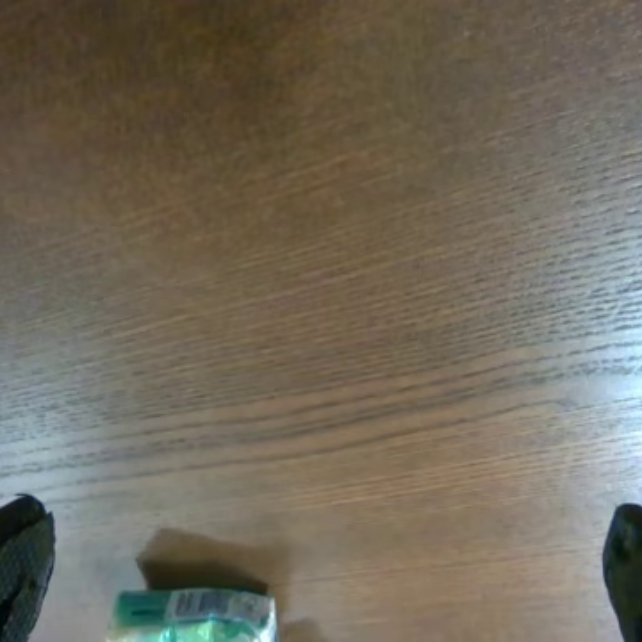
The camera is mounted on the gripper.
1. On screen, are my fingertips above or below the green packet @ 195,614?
In the photo, the fingertips are above the green packet @ 195,614.
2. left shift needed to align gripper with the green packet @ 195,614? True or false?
true
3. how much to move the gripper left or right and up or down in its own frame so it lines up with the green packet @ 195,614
Shift 58 millimetres to the left and 152 millimetres down.
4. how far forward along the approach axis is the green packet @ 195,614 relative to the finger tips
The green packet @ 195,614: 104 millimetres.
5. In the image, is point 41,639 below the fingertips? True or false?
True.
